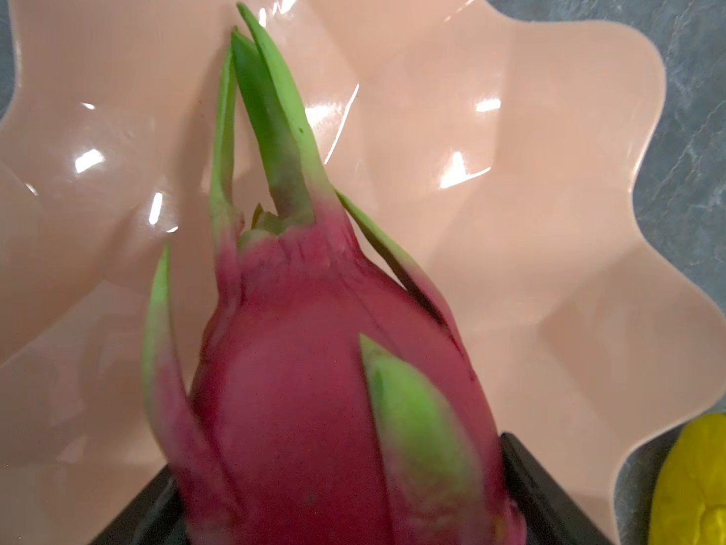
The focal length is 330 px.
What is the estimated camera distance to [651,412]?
0.412 feet

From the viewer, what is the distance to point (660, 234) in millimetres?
196

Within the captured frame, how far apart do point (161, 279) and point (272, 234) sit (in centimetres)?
3.2

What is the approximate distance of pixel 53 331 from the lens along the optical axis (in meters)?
0.10

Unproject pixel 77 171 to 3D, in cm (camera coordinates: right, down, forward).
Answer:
(-9.4, -3.1, 10.4)

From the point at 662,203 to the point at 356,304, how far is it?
211 mm

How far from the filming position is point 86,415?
0.354 feet

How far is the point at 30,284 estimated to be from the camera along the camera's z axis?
9.9 centimetres

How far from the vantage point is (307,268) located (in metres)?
0.09

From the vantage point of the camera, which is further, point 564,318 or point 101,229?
point 564,318

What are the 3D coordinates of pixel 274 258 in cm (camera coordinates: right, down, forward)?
(-2.6, -0.4, 9.5)

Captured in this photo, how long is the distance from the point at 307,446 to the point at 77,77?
0.12 metres

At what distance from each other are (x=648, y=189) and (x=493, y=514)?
0.21 metres

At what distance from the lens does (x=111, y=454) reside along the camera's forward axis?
0.366 ft

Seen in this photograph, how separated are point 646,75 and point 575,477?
13.7cm

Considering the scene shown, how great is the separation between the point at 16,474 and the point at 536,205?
20.2 cm

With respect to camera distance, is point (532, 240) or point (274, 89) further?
point (532, 240)

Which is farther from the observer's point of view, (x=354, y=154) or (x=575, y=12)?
(x=575, y=12)

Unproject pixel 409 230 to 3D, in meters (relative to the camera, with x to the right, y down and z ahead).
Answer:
(0.022, -0.019, 0.159)

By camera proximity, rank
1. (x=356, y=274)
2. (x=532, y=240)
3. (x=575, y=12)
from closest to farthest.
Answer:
(x=356, y=274)
(x=532, y=240)
(x=575, y=12)

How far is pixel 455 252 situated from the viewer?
0.525 feet

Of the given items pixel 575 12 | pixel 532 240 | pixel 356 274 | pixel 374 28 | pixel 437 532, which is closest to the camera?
pixel 437 532

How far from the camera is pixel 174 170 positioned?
12.3 centimetres
